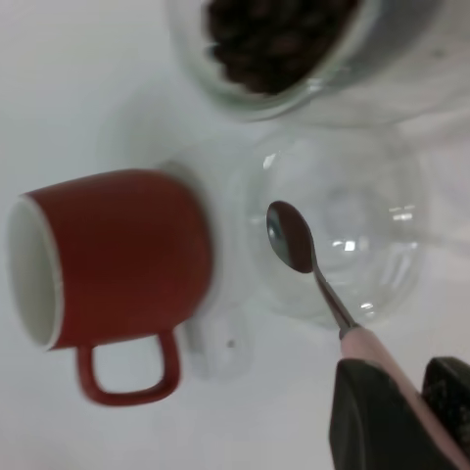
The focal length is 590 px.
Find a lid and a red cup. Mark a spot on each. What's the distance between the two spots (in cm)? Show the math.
Lid: at (346, 236), depth ≈ 24.1 cm
Red cup: at (121, 259), depth ≈ 28.3 cm
Offset in the image plane ≈ 9.4 cm
Depth offset = 28.3 - 24.1 = 4.2 cm
Distance = √(offset in the image plane² + depth offset²) = √(9.4² + 4.2²) = 10.3 cm
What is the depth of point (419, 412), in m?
0.119
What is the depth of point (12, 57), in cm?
52.5
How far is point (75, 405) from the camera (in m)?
0.521
